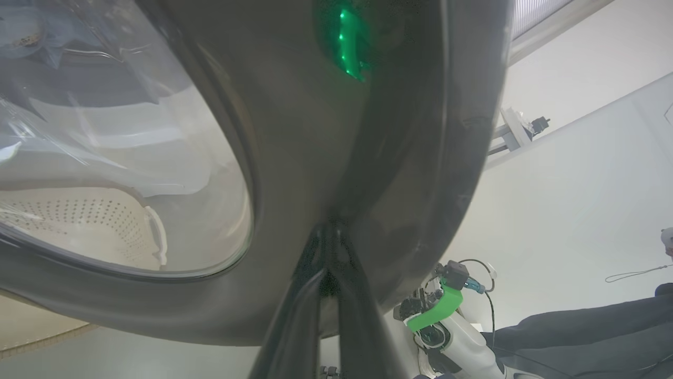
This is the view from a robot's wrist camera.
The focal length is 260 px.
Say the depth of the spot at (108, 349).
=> 17.2 inches
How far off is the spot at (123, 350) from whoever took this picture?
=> 17.6 inches
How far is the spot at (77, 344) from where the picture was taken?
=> 16.2 inches
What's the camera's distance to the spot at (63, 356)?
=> 15.5 inches
